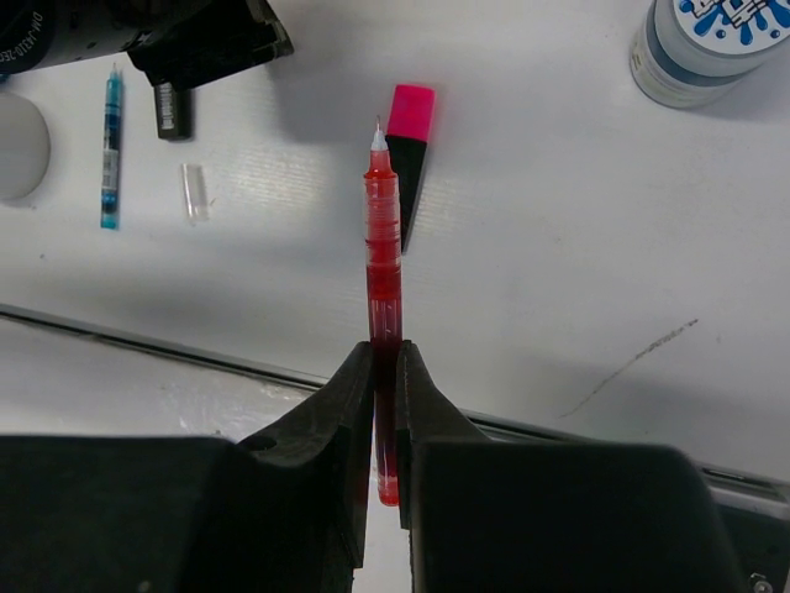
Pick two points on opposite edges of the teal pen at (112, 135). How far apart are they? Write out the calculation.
Physical size ≈ 12.1 cm
Endpoints: (109, 229), (115, 67)
Size in pixels = √((115 − 109)² + (229 − 67)²) = 162 px
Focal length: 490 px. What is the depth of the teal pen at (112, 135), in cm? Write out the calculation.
Distance from the camera = focal length × physical size / size in pixels = 490 × 12.1 / 162 = 36.6 cm
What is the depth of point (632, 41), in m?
0.29
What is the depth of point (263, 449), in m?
0.07
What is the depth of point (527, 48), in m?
0.30
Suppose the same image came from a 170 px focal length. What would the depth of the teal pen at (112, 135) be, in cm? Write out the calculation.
Distance from the camera = focal length × physical size / size in pixels = 170 × 12.1 / 162 = 12.7 cm
